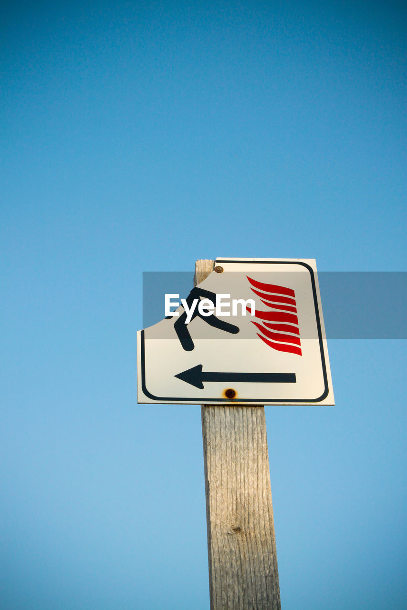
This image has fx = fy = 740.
camera range to point (x=182, y=345) - 1.107m
range to the road sign near (x=240, y=339) - 1.120m
point (x=227, y=307) camera depth - 1.151m
point (x=227, y=449) distance from viewpoint - 1.049m
point (x=236, y=467) camera depth - 1.040m
measured distance the road sign near (x=240, y=339) to point (x=227, y=307) - 0.060m
